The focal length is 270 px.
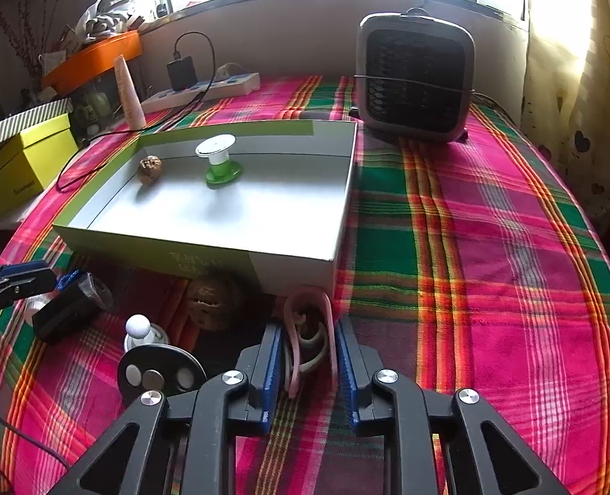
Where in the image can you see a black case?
(70, 306)

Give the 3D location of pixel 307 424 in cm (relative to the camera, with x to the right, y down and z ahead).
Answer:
(0.1, 7.7, 10.0)

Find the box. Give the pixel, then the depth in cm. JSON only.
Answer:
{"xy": [220, 262], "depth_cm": 13.0}

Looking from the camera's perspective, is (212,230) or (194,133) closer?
(212,230)

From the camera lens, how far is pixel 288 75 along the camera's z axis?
0.508m

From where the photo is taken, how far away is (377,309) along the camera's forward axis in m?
0.134

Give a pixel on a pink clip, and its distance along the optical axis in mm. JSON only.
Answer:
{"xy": [310, 310], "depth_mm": 125}

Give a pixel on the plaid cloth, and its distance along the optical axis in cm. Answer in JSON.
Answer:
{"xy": [484, 248], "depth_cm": 15.3}

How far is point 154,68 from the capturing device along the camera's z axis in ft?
1.670

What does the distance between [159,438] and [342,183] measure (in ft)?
0.635

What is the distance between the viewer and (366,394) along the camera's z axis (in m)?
0.069

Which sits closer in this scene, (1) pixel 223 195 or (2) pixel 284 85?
(1) pixel 223 195

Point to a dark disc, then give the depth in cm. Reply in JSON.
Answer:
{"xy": [158, 372], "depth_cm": 9.7}

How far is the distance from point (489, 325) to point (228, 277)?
0.467 feet

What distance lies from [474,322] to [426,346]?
33 millimetres

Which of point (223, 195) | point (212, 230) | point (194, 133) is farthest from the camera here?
point (194, 133)

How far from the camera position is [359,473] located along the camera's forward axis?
82 millimetres

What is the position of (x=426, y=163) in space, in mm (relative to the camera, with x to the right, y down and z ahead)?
(111, -78, 223)

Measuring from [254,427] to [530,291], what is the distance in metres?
0.173

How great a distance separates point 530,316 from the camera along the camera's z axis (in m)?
0.117

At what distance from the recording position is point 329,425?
0.324ft

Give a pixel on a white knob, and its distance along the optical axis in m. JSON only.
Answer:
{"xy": [138, 328], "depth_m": 0.104}

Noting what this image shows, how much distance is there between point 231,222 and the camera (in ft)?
0.612
